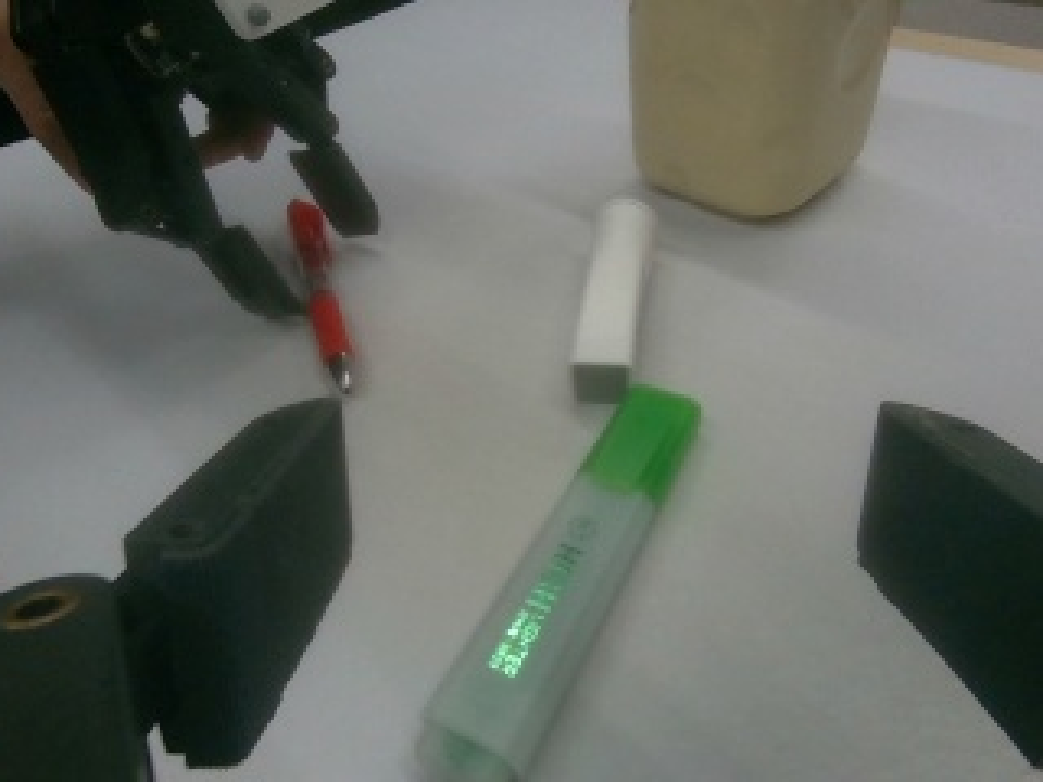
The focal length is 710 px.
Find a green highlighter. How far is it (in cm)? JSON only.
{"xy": [500, 692], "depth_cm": 15.0}
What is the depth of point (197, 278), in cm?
31.0
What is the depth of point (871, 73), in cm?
27.9
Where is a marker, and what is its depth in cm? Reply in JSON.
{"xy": [304, 213], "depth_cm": 32.2}
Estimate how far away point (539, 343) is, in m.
0.26
